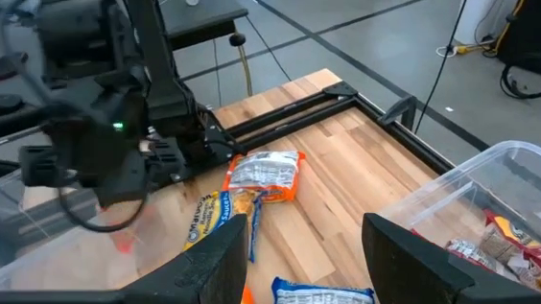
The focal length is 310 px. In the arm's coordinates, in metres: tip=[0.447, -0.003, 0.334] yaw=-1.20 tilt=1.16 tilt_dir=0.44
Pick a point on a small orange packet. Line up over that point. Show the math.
Small orange packet: pixel (264, 171)
Going straight down, the gripper lands: below the image
Gap right in the image ≈ -0.082 m
Gap up in the image ≈ 0.331 m
Image right, in the arm's axes = (cos(yaw), sin(yaw)) = (cos(-1.20), sin(-1.20)) = (0.362, -0.932)
Image up, in the arm's axes = (-sin(yaw), cos(yaw)) = (0.932, 0.362)
Move = gap right × image right + gap up × image up = -0.082 × (0.362, -0.932) + 0.331 × (0.932, 0.362) = (0.279, 0.196) m
Target = tip + move = (0.447, -0.003) + (0.279, 0.196) = (0.726, 0.193) m
Length of the move = √(0.279² + 0.196²) = 0.341 m
Lined up already (within 0.02 m)? 0.341 ≥ 0.02, so no
